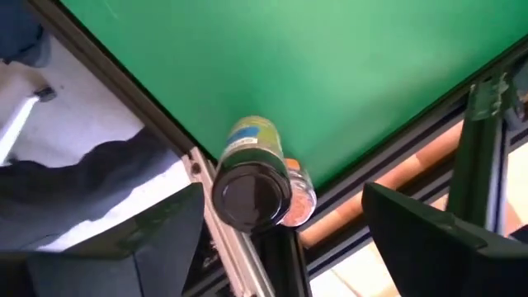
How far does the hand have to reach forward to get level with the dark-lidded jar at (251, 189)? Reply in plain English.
The forward distance from the fingertips along the gripper's pointing direction to the dark-lidded jar at (251, 189) is 3.4 centimetres.
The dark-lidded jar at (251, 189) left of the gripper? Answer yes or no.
yes
